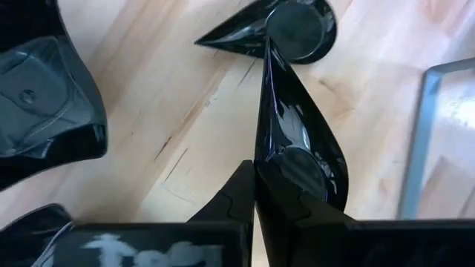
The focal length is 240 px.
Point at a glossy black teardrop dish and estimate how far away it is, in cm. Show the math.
Location: (297, 22)
Opposite edges: (211, 31), (336, 31)
Apparent span = 336 − 211 = 125 px
True span ≈ 8.5 cm
Depth = focal length × true span ÷ apparent span = 240 × 8.5 ÷ 125 = 16.3 cm
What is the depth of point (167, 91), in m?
0.156
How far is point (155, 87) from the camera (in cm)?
15.4
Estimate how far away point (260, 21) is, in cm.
15.2
